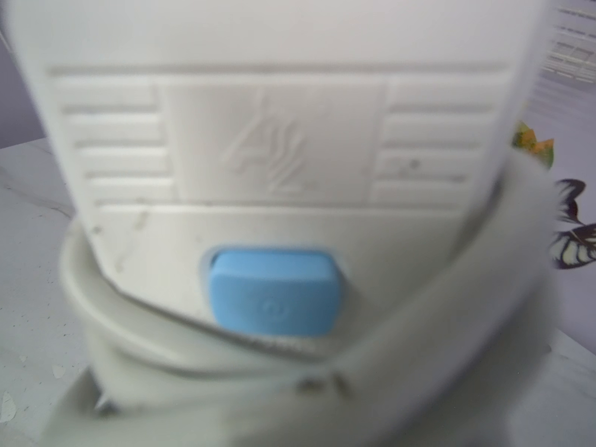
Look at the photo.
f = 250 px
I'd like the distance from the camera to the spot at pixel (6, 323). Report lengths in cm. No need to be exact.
approx. 28 cm

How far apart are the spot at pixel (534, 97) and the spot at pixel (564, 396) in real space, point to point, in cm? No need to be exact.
approx. 39 cm

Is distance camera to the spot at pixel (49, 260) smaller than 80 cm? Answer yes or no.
yes

